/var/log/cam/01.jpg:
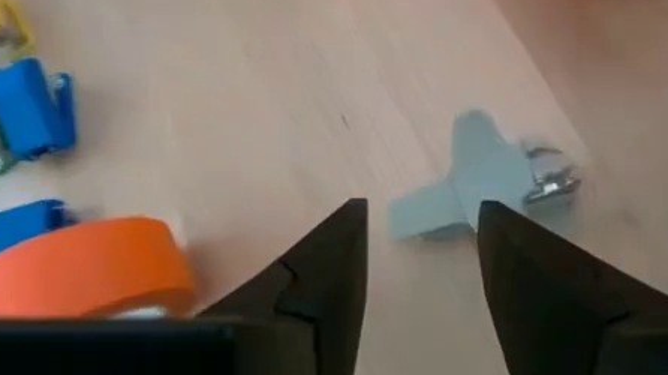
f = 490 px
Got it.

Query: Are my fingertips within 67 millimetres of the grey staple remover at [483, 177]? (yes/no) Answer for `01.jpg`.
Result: Yes
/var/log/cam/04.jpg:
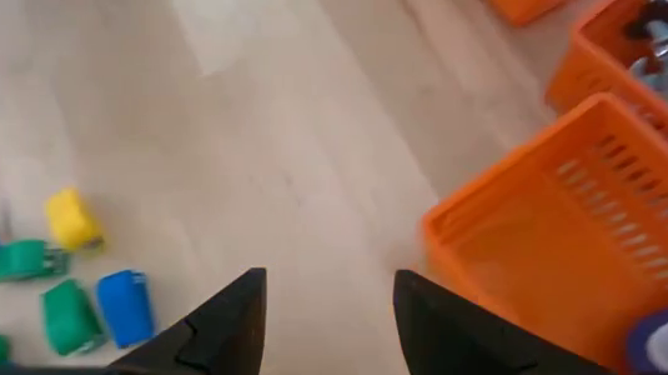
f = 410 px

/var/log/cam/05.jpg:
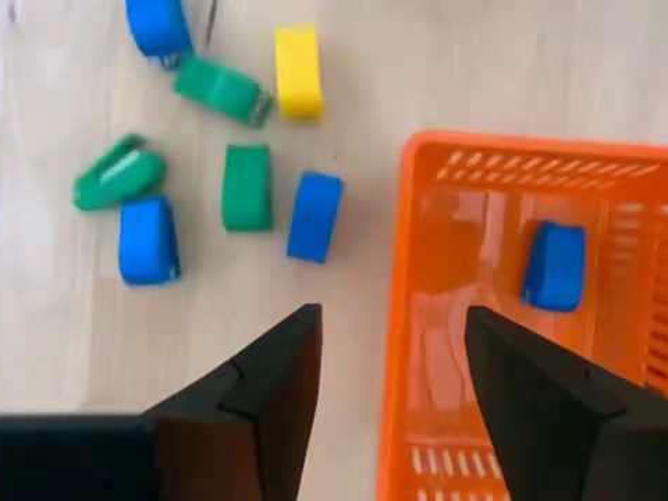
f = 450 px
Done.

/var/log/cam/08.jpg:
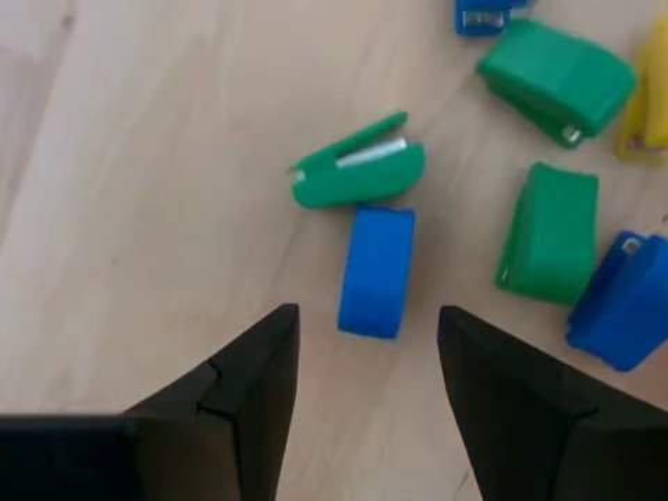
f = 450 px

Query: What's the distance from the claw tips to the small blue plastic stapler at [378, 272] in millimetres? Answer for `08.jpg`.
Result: Close to 21 millimetres.
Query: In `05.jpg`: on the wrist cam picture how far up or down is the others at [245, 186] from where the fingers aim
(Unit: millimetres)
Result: That's 15 millimetres up, gripper frame.
